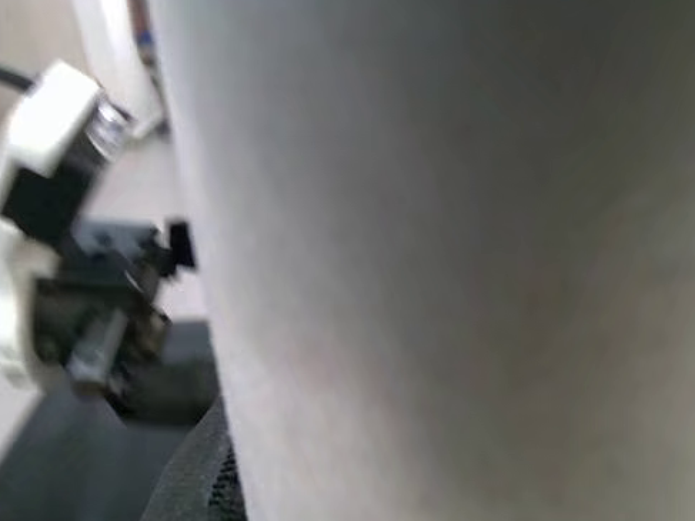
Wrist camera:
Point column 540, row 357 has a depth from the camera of 0.04 meters.
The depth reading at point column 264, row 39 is 0.04 meters.
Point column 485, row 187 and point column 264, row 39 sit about 0.02 meters from each other.
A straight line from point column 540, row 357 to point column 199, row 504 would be 0.04 meters long.
